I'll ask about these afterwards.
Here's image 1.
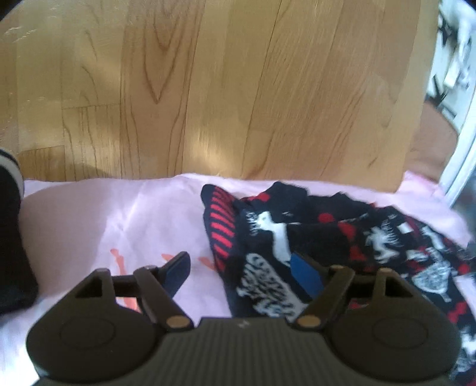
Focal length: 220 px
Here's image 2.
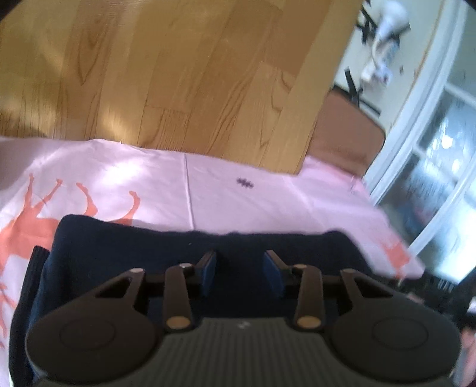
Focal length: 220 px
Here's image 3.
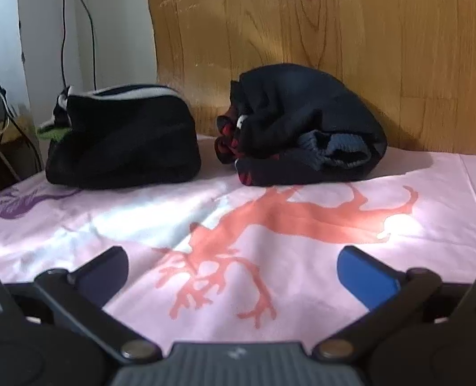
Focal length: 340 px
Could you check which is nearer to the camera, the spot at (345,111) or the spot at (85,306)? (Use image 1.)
The spot at (85,306)
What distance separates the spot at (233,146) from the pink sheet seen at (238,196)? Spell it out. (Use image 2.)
Fourteen centimetres
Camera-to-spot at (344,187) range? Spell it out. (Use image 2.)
Fifty-two centimetres
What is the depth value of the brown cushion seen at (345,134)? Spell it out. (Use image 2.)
Fifty centimetres
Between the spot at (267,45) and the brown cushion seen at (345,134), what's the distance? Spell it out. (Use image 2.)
Thirty centimetres
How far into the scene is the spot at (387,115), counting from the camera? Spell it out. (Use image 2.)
Fifty-two centimetres
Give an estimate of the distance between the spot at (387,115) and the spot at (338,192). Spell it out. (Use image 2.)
Thirty-one centimetres
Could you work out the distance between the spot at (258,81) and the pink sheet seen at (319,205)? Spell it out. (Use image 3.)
Nineteen centimetres
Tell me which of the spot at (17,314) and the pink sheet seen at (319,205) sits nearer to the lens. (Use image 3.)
The spot at (17,314)
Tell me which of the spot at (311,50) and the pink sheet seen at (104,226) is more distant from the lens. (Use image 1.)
The spot at (311,50)
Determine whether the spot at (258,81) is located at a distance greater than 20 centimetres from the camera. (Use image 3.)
Yes
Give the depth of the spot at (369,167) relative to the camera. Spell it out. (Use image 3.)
Thirty-three centimetres
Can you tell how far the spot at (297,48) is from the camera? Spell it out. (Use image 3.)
Forty-four centimetres
